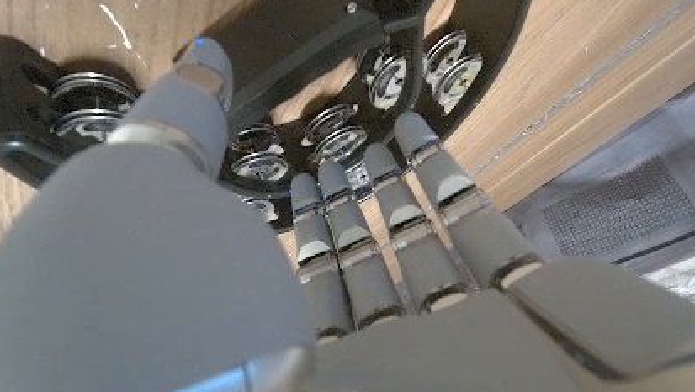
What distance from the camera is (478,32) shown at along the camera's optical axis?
21.9cm

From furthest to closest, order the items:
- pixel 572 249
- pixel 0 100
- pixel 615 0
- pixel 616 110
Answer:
pixel 572 249 → pixel 616 110 → pixel 615 0 → pixel 0 100

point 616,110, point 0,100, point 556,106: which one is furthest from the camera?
point 616,110

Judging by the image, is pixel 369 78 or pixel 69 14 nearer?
pixel 69 14

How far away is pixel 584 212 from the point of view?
24.21 inches

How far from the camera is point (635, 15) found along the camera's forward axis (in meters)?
0.33

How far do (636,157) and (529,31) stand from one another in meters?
0.43

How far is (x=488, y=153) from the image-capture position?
1.488ft

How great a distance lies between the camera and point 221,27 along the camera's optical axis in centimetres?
17.7

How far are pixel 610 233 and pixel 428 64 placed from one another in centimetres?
50.6

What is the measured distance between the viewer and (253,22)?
0.559 ft

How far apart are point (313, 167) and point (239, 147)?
5.1cm

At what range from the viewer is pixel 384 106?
222mm

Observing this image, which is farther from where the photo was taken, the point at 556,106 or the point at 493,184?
the point at 493,184

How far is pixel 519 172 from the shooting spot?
0.56m

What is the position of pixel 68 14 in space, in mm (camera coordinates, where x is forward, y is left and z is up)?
(148, 109, 64)

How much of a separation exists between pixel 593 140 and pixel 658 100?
85 mm

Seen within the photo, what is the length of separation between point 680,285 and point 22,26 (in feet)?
2.30

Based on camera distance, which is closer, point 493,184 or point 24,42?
point 24,42

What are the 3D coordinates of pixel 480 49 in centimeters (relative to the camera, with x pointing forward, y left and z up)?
(22.2, -7.4, 7.4)

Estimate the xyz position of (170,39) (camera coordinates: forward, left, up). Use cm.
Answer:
(17.4, 8.1, 6.5)

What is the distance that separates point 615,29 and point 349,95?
252 mm

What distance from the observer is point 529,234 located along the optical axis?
0.66 metres
